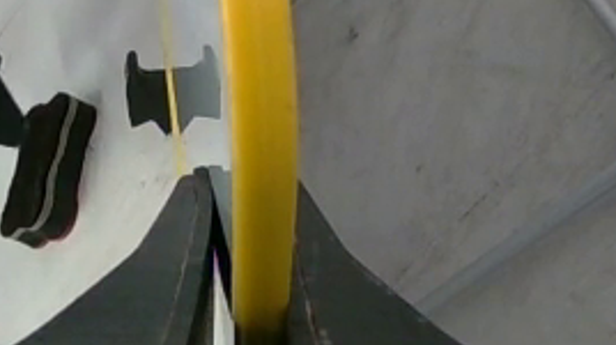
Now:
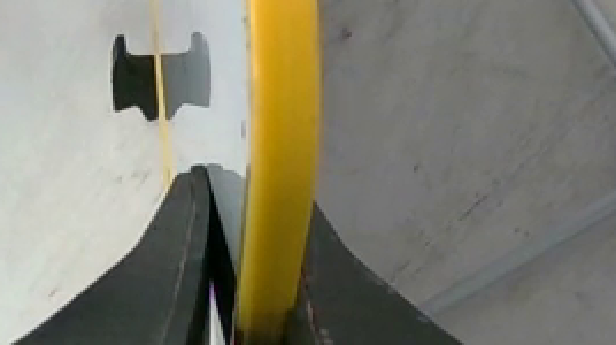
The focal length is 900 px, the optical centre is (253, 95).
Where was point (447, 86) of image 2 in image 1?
[448, 85]
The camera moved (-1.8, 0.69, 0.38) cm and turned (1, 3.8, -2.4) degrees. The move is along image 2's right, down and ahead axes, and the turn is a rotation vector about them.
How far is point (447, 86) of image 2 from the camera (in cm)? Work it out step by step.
Same point in image 1: (448, 85)
Lens distortion: small
Corrected for the turn = (448, 85) rotated by (-1, -3.8, 2.4) degrees = (386, 108)
Shift in x = 386 - 447 = -61 px
Pixels from centre = 386 - 253 = 133 px
Depth = (focal length * move right - pixels from centre * move ahead) / shift = (900 * (-1.8) - 133 * 0.38) / (-61) = (-1620 - 50.54) / (-61) = -1670.54 / (-61) = 27.4 cm
